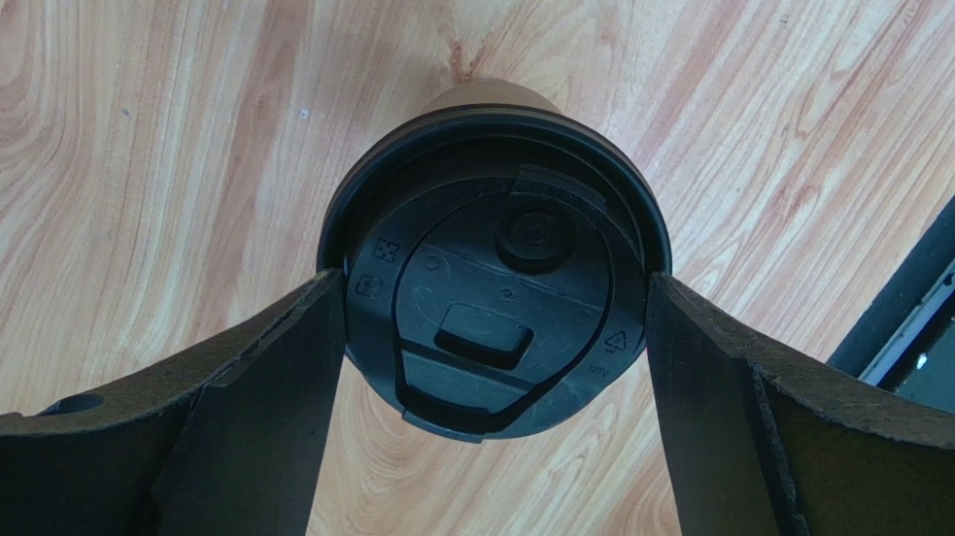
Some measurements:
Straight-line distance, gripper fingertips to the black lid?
The black lid is 1.6 cm away.
